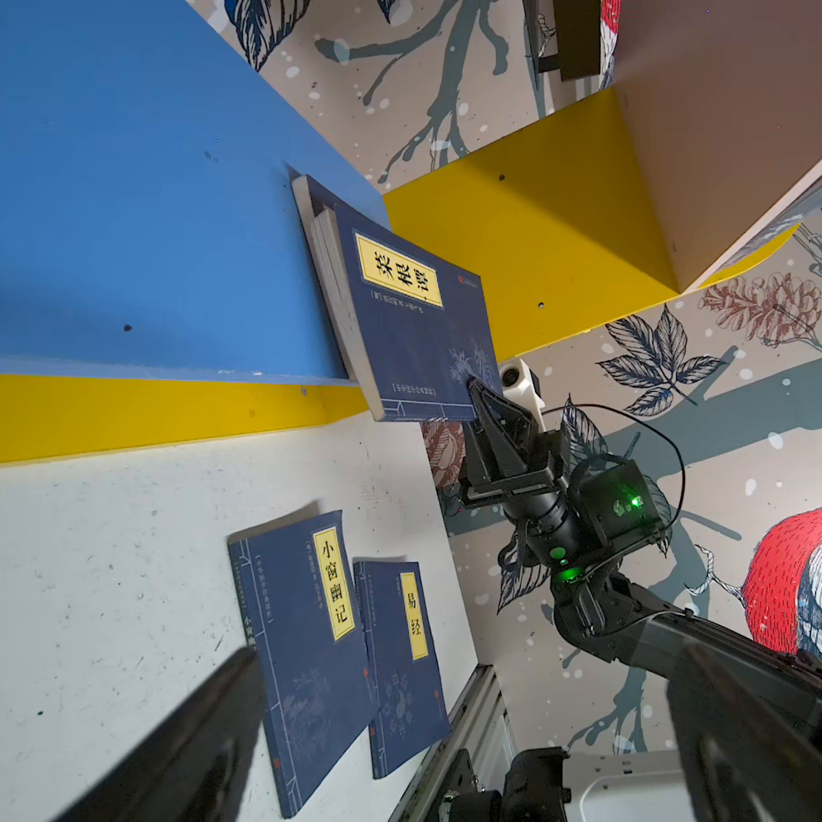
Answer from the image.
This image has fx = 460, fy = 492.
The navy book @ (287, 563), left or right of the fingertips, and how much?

Left 14.7 centimeters

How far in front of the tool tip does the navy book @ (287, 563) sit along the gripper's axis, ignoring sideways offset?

23.4 centimeters

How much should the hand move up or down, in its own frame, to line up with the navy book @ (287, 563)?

Down 20.4 centimeters

